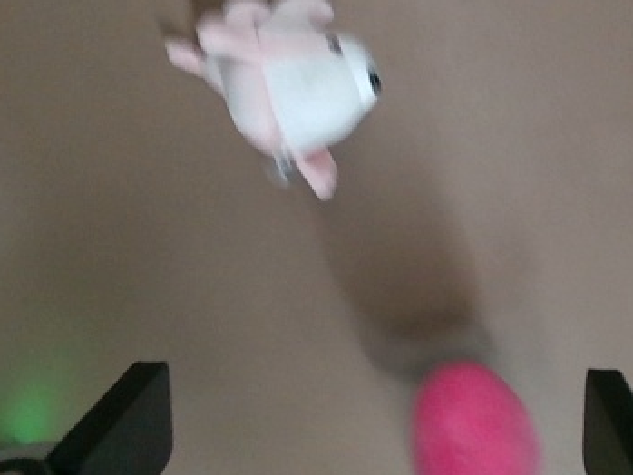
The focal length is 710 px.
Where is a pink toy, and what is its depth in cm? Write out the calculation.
Pixel: (298, 84)
Endpoints: (237, 128), (338, 34)
Apparent size = √((338 - 237)² + (128 - 34)²) = 138 px
True size ≈ 10.3 cm
Depth = focal length × true size / apparent size = 710 × 10.3 / 138 = 53.0 cm
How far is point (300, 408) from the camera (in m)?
0.901
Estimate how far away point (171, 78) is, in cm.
63.7
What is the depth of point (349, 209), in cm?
75.0
